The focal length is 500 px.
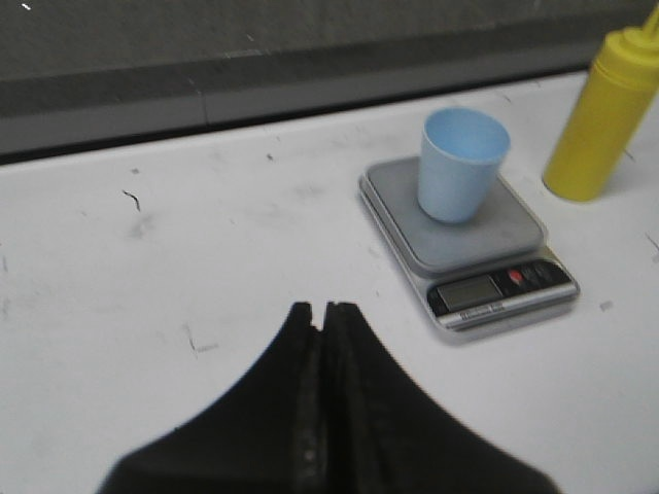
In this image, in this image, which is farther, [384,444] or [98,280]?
[98,280]

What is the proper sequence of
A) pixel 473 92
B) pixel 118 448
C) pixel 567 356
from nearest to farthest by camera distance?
pixel 118 448, pixel 567 356, pixel 473 92

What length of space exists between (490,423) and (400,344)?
0.295 ft

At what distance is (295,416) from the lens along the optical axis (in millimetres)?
71

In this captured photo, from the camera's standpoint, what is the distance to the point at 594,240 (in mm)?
531

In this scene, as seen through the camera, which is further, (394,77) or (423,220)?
(394,77)

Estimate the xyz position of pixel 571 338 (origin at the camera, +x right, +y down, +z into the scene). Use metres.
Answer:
(0.211, 0.100, 0.444)

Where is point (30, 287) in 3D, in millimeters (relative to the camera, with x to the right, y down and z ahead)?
(-260, 55, 441)

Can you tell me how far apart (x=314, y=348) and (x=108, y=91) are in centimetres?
50.8

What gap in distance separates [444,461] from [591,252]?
52.2 centimetres

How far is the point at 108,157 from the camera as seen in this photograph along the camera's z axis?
566 mm

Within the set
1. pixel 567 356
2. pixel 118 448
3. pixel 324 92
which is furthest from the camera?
pixel 324 92

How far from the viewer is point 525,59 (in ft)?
2.336

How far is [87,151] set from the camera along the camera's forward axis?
573mm

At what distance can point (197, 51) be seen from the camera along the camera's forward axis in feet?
1.786

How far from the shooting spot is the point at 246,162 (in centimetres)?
57.9

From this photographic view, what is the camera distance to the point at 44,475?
1.107 ft

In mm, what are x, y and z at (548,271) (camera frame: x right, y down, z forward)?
(200, 43, 467)

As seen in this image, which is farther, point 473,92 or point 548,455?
point 473,92

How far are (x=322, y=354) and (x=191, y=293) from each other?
363mm

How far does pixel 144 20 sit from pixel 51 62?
122 millimetres

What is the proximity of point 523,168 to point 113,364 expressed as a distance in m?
0.486

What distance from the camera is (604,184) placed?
23.46 inches
